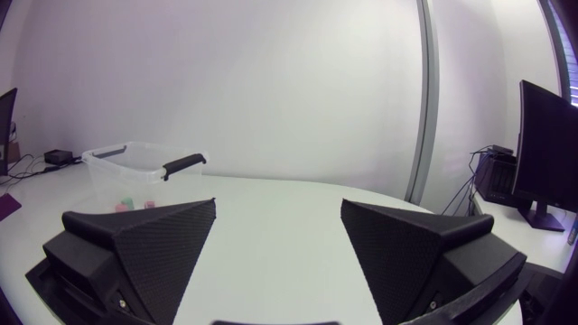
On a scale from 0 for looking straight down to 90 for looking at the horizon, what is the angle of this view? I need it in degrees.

75 deg

